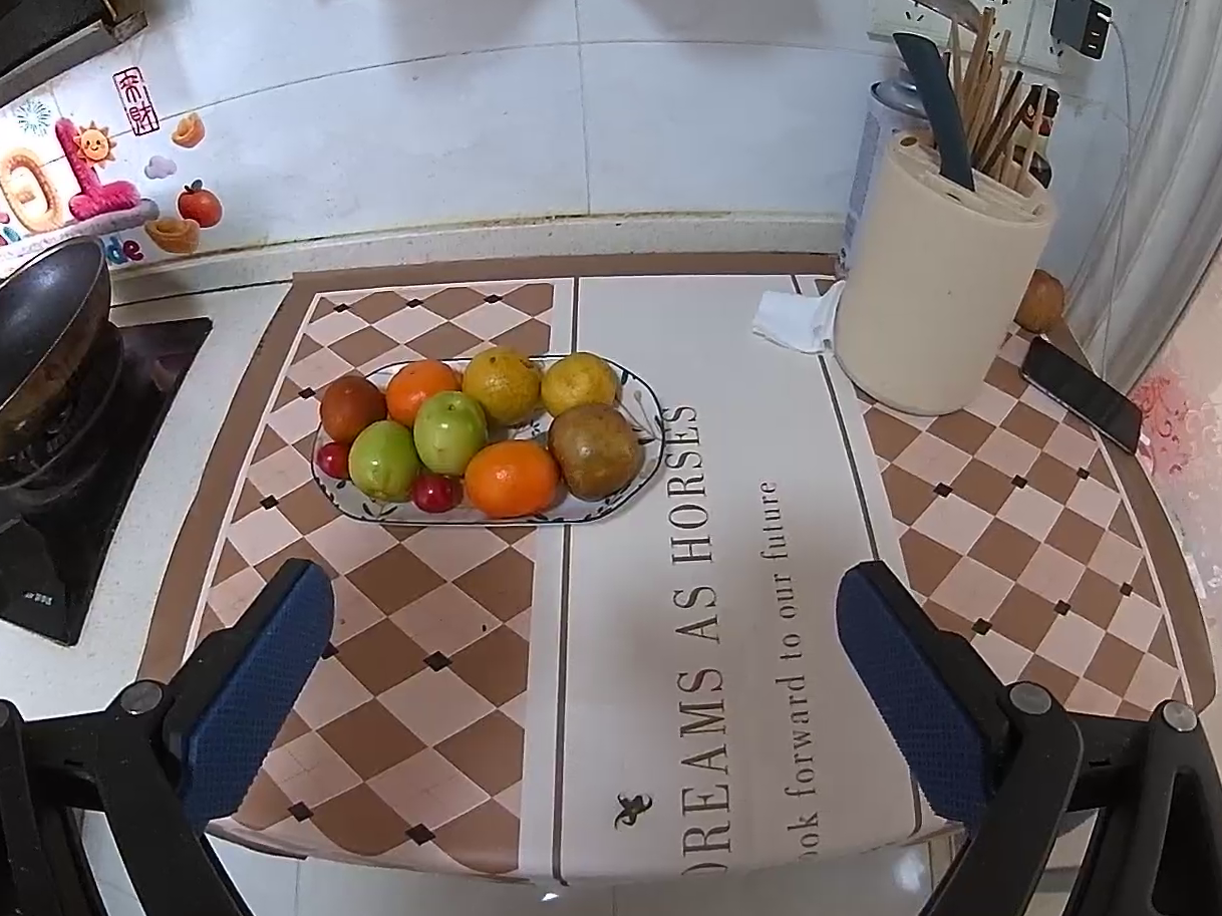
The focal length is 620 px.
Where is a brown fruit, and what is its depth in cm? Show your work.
Pixel: (595, 447)
Opposite edges: (576, 408), (616, 489)
Apparent size = sqrt((616 - 576)^2 + (489 - 408)^2) = 90 px
Actual size ≈ 6.2 cm
Distance from the camera = focal length * actual size / apparent size = 620 * 6.2 / 90 = 42.7 cm
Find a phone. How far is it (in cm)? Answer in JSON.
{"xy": [1051, 370], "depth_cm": 49.6}
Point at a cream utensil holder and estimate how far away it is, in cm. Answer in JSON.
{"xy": [940, 270], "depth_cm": 38.6}
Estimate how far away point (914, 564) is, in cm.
39.6
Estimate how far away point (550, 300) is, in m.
0.61
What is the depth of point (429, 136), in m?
0.55
